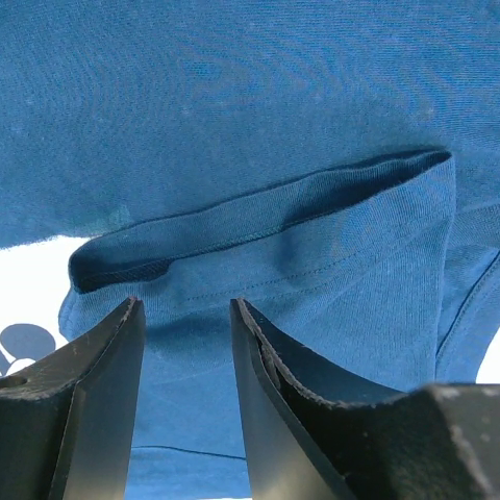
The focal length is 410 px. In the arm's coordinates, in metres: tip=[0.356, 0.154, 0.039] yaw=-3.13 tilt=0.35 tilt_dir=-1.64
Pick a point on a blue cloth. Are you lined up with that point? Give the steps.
Blue cloth: at (304, 158)
Where the gripper would land: (184, 268)
Error right in the image ~ 0.045 m
Error up in the image ~ 0.046 m
Image right, in the arm's axes = (cos(yaw), sin(yaw)) = (cos(-3.13), sin(-3.13)) = (-1.000, -0.012)
Image up, in the arm's axes = (-sin(yaw), cos(yaw)) = (0.012, -1.000)
Move = error right * image right + error up * image up = 0.045 * (-1.000, -0.012) + 0.046 * (0.012, -1.000) = (-0.044, -0.047) m
Goal = tip + move = (0.356, 0.154) + (-0.044, -0.047) = (0.312, 0.107) m
Length of the move = sqrt((-0.044)**2 + (-0.047)**2) = 0.064 m
Lined up (within 0.02 m)? 0.064 >= 0.02, so no
